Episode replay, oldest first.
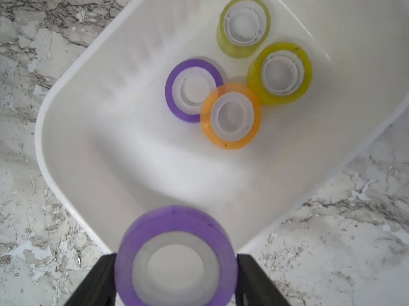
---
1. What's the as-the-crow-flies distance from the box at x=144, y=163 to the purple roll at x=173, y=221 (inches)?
About 4.7in, straight-line.
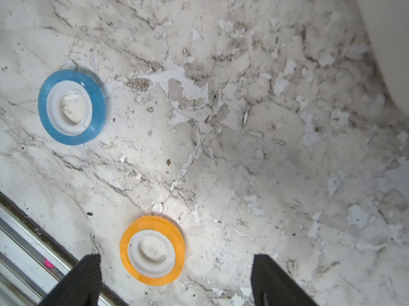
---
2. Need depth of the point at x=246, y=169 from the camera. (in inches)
Around 6.4in.
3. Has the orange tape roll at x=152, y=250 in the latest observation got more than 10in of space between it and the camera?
Nope
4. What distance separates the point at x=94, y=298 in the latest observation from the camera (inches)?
Roughly 3.4in.
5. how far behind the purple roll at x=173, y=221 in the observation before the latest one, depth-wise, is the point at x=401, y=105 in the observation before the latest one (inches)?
Something like 2.6in.
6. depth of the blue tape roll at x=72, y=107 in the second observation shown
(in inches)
It's about 6.1in away.
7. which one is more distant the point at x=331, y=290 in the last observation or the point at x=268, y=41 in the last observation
I think the point at x=331, y=290 in the last observation.
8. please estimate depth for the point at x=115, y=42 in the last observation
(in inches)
About 5.8in.
